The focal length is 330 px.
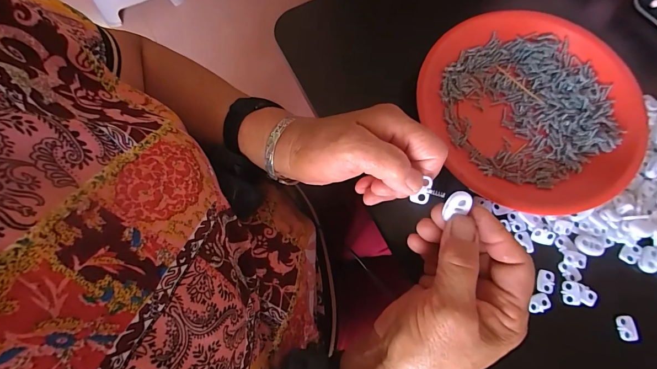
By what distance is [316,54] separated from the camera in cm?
51.4

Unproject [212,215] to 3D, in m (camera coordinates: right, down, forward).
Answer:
(-0.079, 0.021, 0.222)

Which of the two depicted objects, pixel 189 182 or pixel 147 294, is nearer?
pixel 147 294

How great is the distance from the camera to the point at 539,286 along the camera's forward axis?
28.6cm

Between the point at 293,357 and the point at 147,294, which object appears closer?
the point at 147,294

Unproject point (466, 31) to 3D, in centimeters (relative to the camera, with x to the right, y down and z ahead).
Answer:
(13.3, -14.8, 32.8)

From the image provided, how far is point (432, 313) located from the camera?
0.630 feet

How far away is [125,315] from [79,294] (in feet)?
0.078

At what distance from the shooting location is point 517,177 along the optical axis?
1.009 ft

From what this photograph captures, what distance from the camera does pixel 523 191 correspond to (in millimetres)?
295

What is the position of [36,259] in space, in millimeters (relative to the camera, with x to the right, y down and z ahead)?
(-130, 33, 142)

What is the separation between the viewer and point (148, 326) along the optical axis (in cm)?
16.9

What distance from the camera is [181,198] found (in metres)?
0.205

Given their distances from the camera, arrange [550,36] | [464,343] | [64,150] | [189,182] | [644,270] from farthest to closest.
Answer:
[550,36], [644,270], [189,182], [464,343], [64,150]

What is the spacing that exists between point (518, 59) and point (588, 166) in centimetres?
11.9

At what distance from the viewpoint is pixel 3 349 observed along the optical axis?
0.411ft

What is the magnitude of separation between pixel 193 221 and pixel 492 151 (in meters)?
0.267

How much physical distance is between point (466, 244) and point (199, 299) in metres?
0.163

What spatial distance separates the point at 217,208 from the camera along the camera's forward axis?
228 mm

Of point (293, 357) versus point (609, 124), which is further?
point (609, 124)

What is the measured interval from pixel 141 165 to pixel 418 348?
194 millimetres

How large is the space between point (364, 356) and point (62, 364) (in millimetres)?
171

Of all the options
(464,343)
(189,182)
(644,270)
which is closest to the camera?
(464,343)
